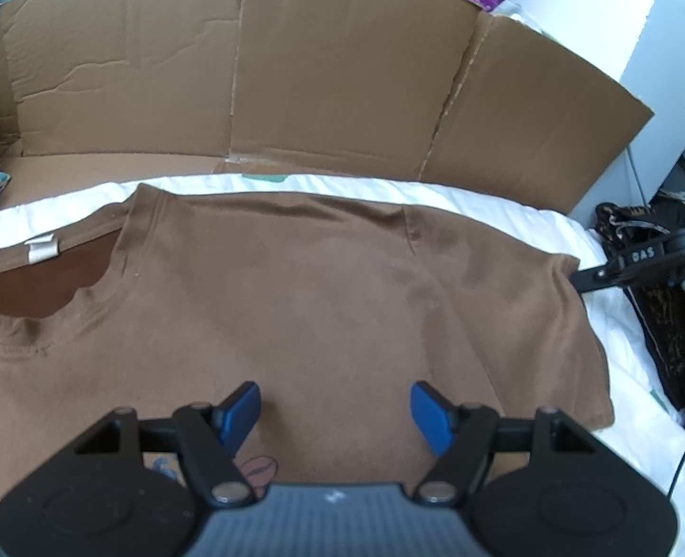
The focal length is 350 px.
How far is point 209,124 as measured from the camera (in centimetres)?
30.5

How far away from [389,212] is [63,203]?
10.19 inches

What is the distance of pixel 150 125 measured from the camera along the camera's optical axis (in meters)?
0.290

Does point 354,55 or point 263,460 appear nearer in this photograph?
point 263,460

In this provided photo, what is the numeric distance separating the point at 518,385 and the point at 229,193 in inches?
9.13

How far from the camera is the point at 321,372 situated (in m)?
0.165

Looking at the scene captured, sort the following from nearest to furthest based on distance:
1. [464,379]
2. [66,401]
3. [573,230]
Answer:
[66,401] → [464,379] → [573,230]

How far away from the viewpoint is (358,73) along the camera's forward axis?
0.282 metres

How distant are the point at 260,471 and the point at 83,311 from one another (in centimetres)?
13.0

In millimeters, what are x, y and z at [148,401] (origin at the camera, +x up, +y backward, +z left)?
(-56, -137, 91)

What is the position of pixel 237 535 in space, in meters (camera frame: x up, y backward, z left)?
(-0.040, -0.042, 0.017)

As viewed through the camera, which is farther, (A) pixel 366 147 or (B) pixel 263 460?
(A) pixel 366 147

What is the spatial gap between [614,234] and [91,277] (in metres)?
0.504

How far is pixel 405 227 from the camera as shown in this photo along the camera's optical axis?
10.06 inches

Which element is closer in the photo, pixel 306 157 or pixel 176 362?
pixel 176 362

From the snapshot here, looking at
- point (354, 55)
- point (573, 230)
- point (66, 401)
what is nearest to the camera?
point (66, 401)

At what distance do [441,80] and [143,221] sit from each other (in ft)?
0.933

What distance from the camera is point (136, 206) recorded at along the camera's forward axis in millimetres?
207

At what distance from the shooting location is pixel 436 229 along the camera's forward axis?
0.865 feet

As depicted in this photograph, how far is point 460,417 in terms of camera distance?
0.310 ft

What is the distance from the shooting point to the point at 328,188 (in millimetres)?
285

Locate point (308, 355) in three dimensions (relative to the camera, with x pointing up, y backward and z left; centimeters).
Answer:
(-3.8, -17.0, 1.7)

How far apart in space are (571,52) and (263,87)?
29.7 cm
